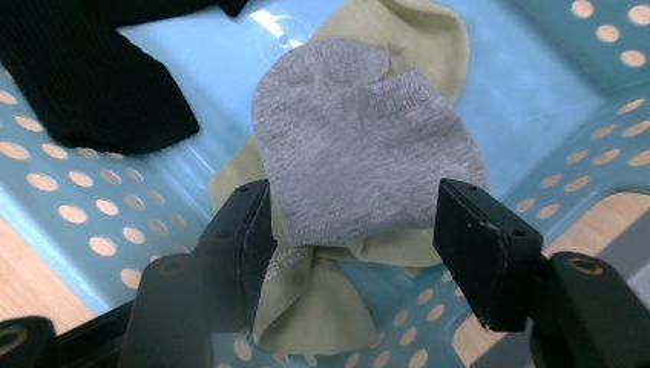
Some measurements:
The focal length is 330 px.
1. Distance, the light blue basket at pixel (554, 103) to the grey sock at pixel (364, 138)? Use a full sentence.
The Euclidean distance from the light blue basket at pixel (554, 103) to the grey sock at pixel (364, 138) measures 10.2 centimetres.
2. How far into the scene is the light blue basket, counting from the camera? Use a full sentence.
In camera coordinates, the light blue basket has a depth of 16.3 centimetres.
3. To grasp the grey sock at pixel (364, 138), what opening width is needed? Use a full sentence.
To grasp the grey sock at pixel (364, 138), the gripper must open about 8.1 centimetres.
